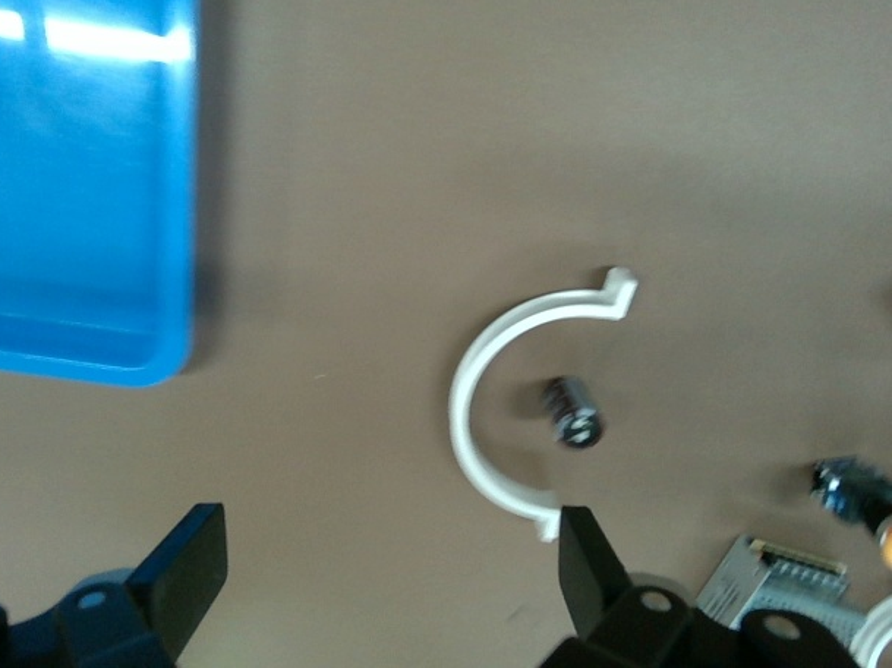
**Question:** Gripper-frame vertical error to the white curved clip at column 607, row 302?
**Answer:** The up/down offset of the white curved clip at column 607, row 302 from the tool axis, in the gripper frame, is 5.8 cm up.

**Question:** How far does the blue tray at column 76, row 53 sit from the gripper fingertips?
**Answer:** Distance from the claw tips to the blue tray at column 76, row 53 is estimated at 31.4 cm.

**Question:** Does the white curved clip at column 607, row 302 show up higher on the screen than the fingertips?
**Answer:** Yes.

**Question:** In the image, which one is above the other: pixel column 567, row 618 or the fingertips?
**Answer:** The fingertips appear above pixel column 567, row 618 in the image.

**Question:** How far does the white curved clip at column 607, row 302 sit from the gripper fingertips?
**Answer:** Distance from the claw tips to the white curved clip at column 607, row 302 is estimated at 23.3 cm.

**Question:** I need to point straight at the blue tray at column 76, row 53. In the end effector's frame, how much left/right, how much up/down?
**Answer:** Aligning the claw with the blue tray at column 76, row 53 in the gripper's frame takes 18.3 cm left and 19.7 cm up.

